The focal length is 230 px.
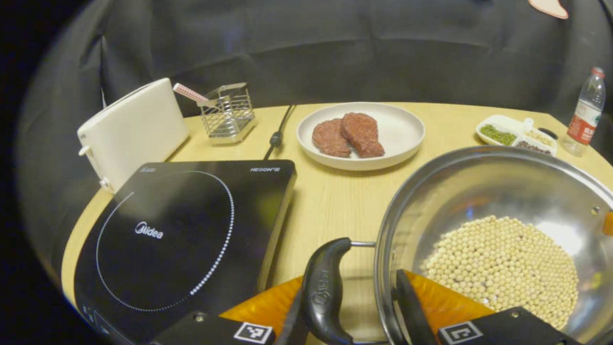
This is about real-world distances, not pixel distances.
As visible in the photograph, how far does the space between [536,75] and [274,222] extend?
0.80 m

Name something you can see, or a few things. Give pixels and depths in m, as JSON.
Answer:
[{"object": "induction cooktop", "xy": [180, 233], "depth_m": 0.193}]

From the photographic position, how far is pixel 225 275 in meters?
0.15

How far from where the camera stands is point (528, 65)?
34.2cm

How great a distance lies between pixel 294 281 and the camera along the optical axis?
0.13 meters

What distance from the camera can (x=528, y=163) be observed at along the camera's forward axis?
155mm

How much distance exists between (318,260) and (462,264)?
138 mm

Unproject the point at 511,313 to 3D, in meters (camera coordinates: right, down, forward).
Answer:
(0.081, 0.073, 0.048)

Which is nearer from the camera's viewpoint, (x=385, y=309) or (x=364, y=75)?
(x=385, y=309)

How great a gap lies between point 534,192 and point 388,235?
200 millimetres

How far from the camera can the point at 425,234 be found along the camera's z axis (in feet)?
0.58

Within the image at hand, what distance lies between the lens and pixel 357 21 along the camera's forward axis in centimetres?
42.9

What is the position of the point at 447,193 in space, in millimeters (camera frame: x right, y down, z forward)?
(129, 24, 181)

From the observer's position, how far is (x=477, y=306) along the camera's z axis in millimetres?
70

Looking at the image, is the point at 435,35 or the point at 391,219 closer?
the point at 391,219

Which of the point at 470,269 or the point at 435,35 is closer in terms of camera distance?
the point at 470,269

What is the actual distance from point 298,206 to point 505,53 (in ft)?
2.21

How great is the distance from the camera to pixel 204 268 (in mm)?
159
